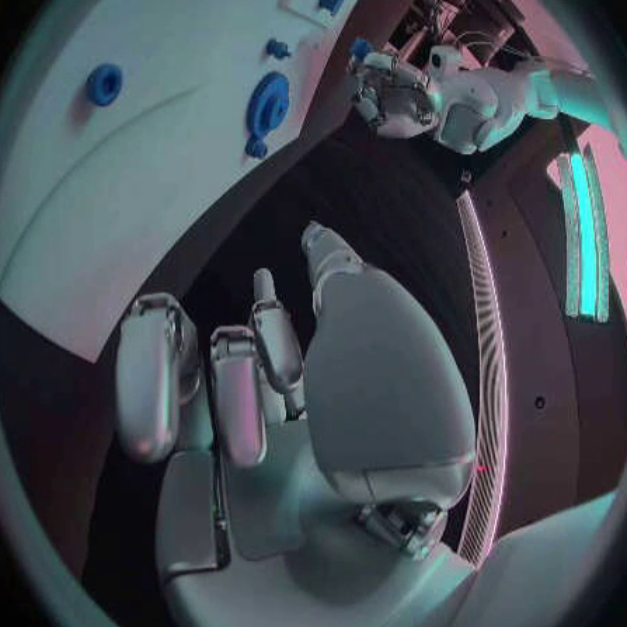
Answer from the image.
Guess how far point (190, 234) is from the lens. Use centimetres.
about 18.2 cm
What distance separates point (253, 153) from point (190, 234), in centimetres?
about 10.3 cm
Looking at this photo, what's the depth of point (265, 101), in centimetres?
about 13.4 cm
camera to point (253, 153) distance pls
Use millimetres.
about 176 mm
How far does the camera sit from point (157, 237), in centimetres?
about 12.3 cm
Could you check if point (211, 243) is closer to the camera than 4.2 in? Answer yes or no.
no
